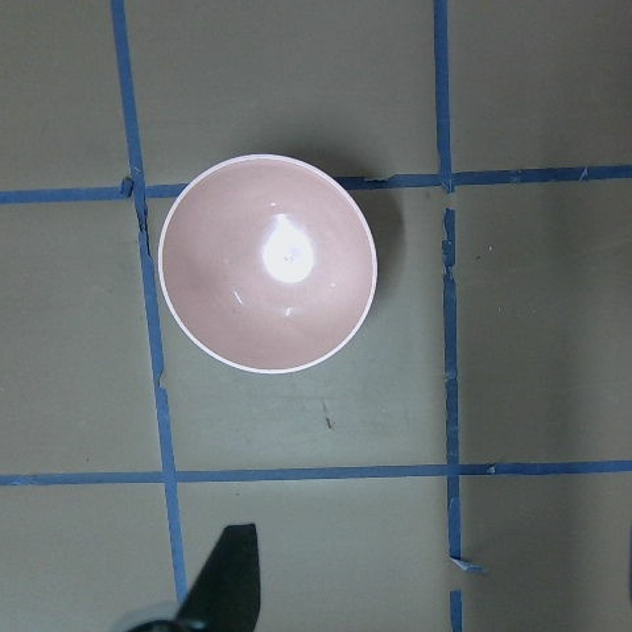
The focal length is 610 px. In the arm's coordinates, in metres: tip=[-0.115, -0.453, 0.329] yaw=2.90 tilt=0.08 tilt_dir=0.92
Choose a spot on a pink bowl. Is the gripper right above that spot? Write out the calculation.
Pink bowl: at (267, 263)
Going straight down, the gripper lands at: (421, 317)
Error right in the picture ≈ -0.121 m
Error up in the picture ≈ 0.044 m
Picture right, in the arm's axes = (cos(yaw), sin(yaw)) = (cos(2.90), sin(2.90)) = (-0.971, 0.239)
Picture up, in the arm's axes = (-sin(yaw), cos(yaw)) = (-0.239, -0.971)
Move = error right × picture right + error up × picture up = -0.121 × (-0.971, 0.239) + 0.044 × (-0.239, -0.971) = (0.107, -0.072) m
Goal = tip + move = (-0.115, -0.453) + (0.107, -0.072) = (-0.008, -0.525) m
Distance to move = √(0.107² + (-0.072)²) = 0.129 m
Lined up (within 0.02 m)? 0.129 ≥ 0.02, so no
